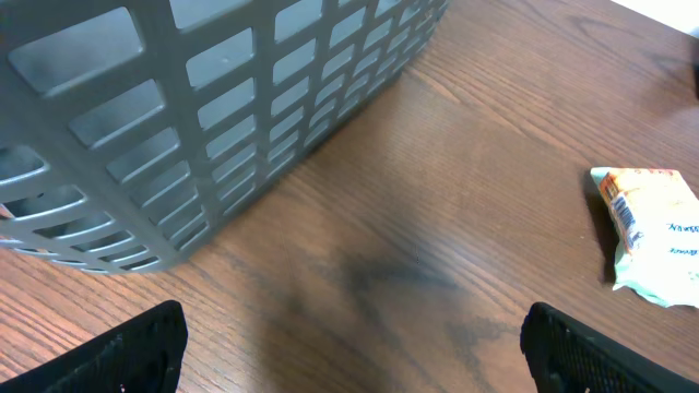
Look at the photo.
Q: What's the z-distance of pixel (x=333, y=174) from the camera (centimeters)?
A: ~30 centimeters
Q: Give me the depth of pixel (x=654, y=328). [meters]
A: ~0.27 meters
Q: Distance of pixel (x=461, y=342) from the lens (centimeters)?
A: ~25 centimeters
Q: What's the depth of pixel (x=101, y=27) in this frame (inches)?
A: ~12 inches
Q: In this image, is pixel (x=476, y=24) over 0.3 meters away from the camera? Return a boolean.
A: true
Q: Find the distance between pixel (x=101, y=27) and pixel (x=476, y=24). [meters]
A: ~0.40 meters
